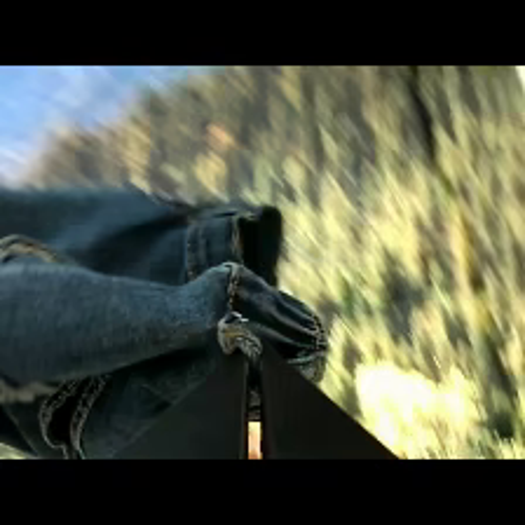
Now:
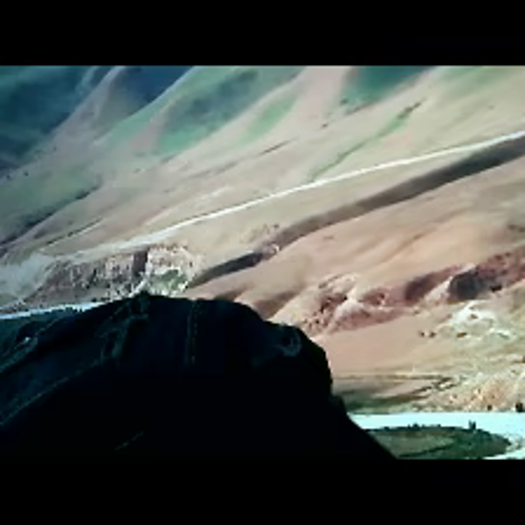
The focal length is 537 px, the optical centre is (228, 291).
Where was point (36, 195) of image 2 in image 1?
out of view
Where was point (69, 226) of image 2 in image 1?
out of view
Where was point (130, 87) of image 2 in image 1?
out of view
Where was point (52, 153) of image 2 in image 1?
out of view
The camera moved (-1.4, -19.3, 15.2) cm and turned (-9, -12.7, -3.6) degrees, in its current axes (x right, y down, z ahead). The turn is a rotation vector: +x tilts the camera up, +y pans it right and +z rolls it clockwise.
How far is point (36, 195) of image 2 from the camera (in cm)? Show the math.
In image 1: out of view, so can't triangulate
Depth by eye ≈ 33.7 cm
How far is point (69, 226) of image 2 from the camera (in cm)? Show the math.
In image 1: out of view, so can't triangulate
Depth by eye ≈ 33.3 cm
